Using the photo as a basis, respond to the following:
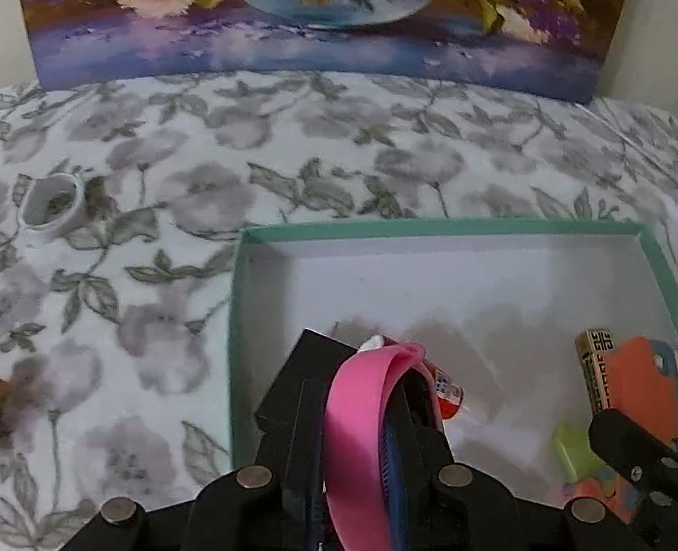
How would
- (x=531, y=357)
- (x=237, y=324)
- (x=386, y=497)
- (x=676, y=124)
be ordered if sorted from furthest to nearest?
(x=676, y=124) > (x=531, y=357) > (x=237, y=324) > (x=386, y=497)

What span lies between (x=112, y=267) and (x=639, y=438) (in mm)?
290

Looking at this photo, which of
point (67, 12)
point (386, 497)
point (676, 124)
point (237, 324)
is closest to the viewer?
point (386, 497)

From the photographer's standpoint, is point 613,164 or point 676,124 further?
point 676,124

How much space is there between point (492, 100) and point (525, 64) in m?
0.056

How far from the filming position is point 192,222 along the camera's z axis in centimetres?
26.6

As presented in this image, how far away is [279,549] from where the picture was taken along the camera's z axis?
0.206ft

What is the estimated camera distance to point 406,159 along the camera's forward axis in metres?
0.318

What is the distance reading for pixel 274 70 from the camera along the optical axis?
0.373m

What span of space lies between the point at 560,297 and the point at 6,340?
0.364 m

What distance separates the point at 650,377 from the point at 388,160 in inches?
9.27

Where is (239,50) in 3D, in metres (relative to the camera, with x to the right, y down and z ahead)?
(-0.092, -0.206, 0.356)

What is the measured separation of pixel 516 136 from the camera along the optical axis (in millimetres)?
350

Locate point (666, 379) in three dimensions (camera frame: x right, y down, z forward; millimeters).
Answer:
(134, 42, 139)

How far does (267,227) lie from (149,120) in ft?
0.601

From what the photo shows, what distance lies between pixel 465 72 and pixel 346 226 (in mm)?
242

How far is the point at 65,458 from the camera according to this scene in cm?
19.1

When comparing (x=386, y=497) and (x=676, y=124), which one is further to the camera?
(x=676, y=124)

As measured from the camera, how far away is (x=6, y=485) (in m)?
0.175

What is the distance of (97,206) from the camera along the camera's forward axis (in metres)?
0.279

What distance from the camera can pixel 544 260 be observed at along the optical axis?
10.82 inches

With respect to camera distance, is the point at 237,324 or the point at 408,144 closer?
the point at 237,324

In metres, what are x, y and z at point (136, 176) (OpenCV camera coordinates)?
(-0.150, -0.073, 0.294)
